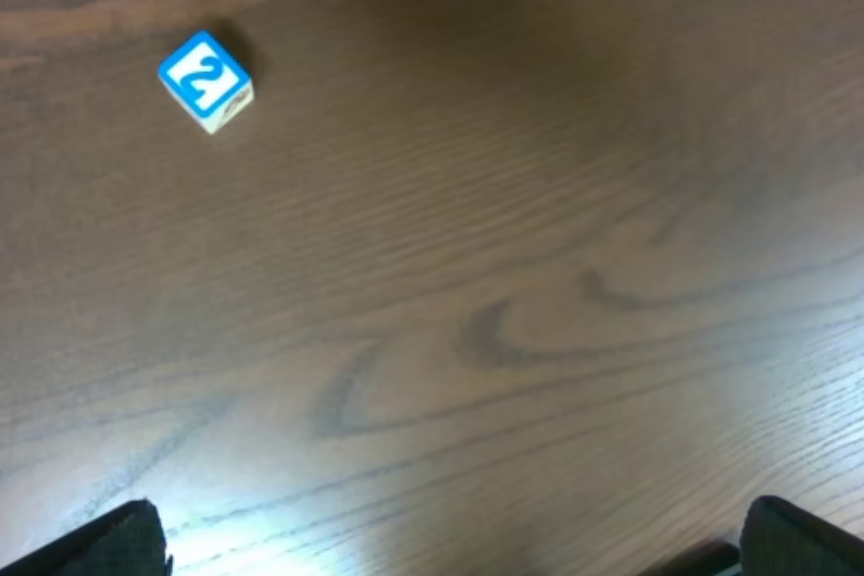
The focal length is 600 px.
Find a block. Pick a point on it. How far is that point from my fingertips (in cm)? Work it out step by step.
Where the fingertips would meet: pixel (442, 546), depth ≈ 9.5 cm
Block: pixel (206, 81), depth ≈ 26.7 cm
Ahead = object depth − fingertip depth = 26.7 − 9.5 = 17.2 cm
Right of the fingertips ≈ -10.7 cm
Down from the fingertips ≈ -14.6 cm
Straight-line distance = √(ahead² + right² + down²) = √(17.2² + (-10.7)² + (-14.6)²) = 25.0 cm
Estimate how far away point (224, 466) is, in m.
0.31
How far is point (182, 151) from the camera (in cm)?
29.5
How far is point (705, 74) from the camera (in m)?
0.36
